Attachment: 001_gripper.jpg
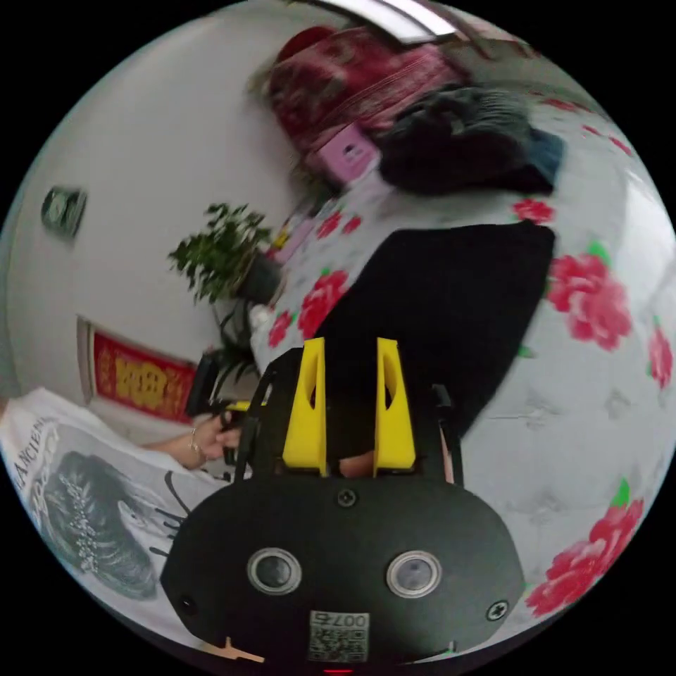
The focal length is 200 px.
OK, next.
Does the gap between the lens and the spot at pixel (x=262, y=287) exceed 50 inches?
no
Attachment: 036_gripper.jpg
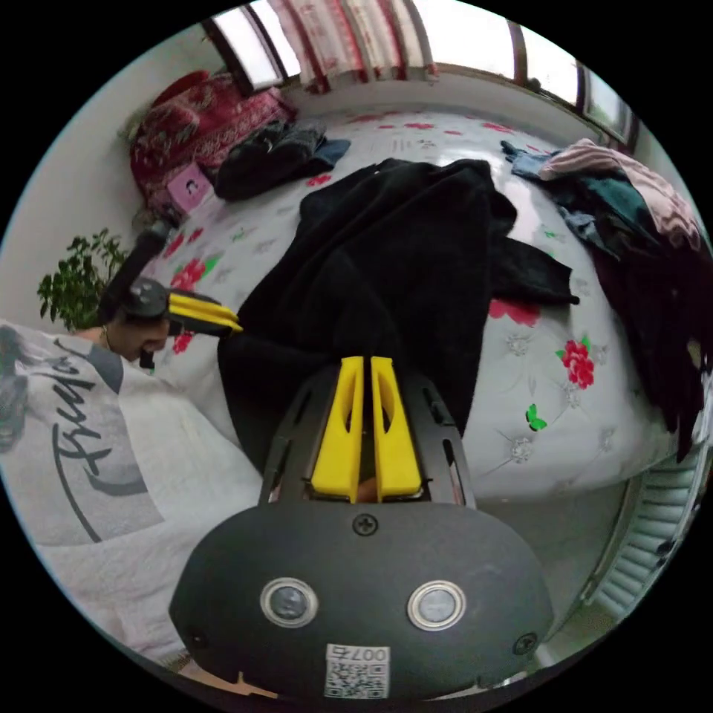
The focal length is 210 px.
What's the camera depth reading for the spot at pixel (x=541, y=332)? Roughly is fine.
9 inches
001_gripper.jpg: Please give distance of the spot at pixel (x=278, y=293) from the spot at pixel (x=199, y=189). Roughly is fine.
33 inches
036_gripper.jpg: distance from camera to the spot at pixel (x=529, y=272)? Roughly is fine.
10 inches
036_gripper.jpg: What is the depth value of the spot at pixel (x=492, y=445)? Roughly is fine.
8 inches
